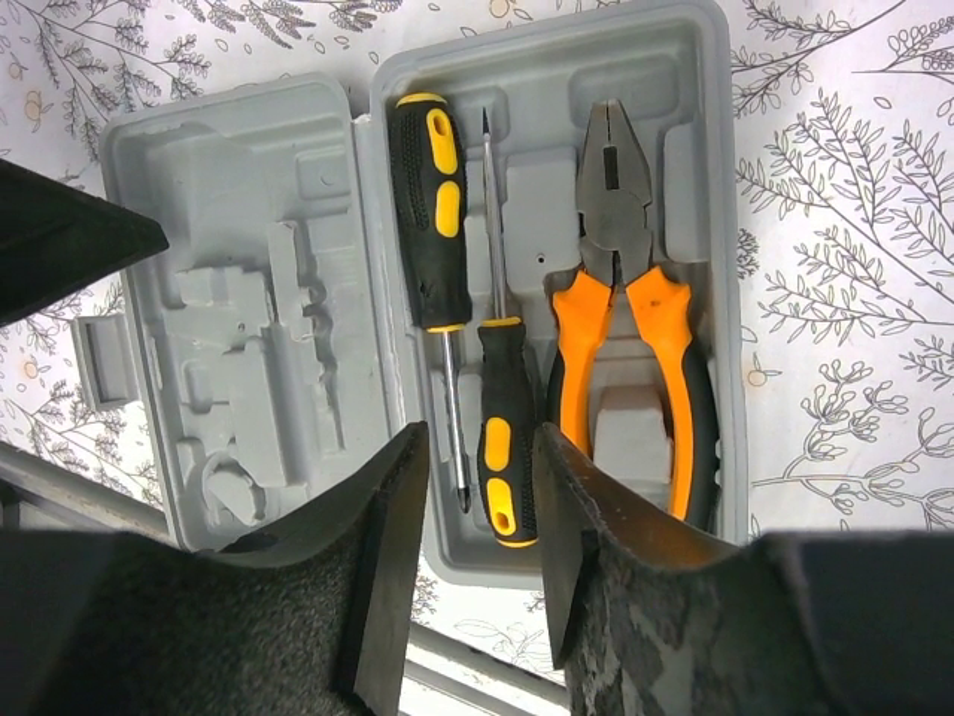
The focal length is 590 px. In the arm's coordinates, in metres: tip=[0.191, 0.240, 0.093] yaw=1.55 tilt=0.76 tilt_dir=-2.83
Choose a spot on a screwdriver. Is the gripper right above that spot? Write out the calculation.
Screwdriver: at (422, 130)
Going straight down, the gripper lands at: (534, 388)
Error right in the picture ≈ -0.039 m
Error up in the picture ≈ 0.090 m
Picture right, in the arm's axes = (cos(yaw), sin(yaw)) = (cos(1.55), sin(1.55)) = (0.021, 1.000)
Picture up, in the arm's axes = (-sin(yaw), cos(yaw)) = (-1.000, 0.021)
Move = error right × picture right + error up × picture up = -0.039 × (0.021, 1.000) + 0.090 × (-1.000, 0.021) = (-0.091, -0.037) m
Target = tip + move = (0.191, 0.240) + (-0.091, -0.037) = (0.100, 0.203) m
Length of the move = √((-0.091)² + (-0.037)²) = 0.098 m
Lined up (within 0.02 m)? 0.098 ≥ 0.02, so no
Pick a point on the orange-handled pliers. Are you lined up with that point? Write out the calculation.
Orange-handled pliers: at (614, 187)
Going straight down, the gripper lands at: (534, 388)
Error right in the picture ≈ 0.026 m
Error up in the picture ≈ 0.070 m
Picture right, in the arm's axes = (cos(yaw), sin(yaw)) = (cos(1.55), sin(1.55)) = (0.021, 1.000)
Picture up, in the arm's axes = (-sin(yaw), cos(yaw)) = (-1.000, 0.021)
Move = error right × picture right + error up × picture up = 0.026 × (0.021, 1.000) + 0.070 × (-1.000, 0.021) = (-0.069, 0.027) m
Target = tip + move = (0.191, 0.240) + (-0.069, 0.027) = (0.122, 0.267) m
Length of the move = √((-0.069)² + 0.027²) = 0.074 m
Lined up (within 0.02 m)? 0.074 ≥ 0.02, so no
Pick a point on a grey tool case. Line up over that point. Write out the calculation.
Grey tool case: at (266, 343)
Going straight down, the gripper lands at: (534, 388)
Error right in the picture ≈ -0.118 m
Error up in the picture ≈ 0.012 m
Picture right, in the arm's axes = (cos(yaw), sin(yaw)) = (cos(1.55), sin(1.55)) = (0.021, 1.000)
Picture up, in the arm's axes = (-sin(yaw), cos(yaw)) = (-1.000, 0.021)
Move = error right × picture right + error up × picture up = -0.118 × (0.021, 1.000) + 0.012 × (-1.000, 0.021) = (-0.014, -0.118) m
Target = tip + move = (0.191, 0.240) + (-0.014, -0.118) = (0.177, 0.122) m
Length of the move = √((-0.014)² + (-0.118)²) = 0.119 m
Lined up before the move (within 0.02 m)? 0.119 ≥ 0.02, so no
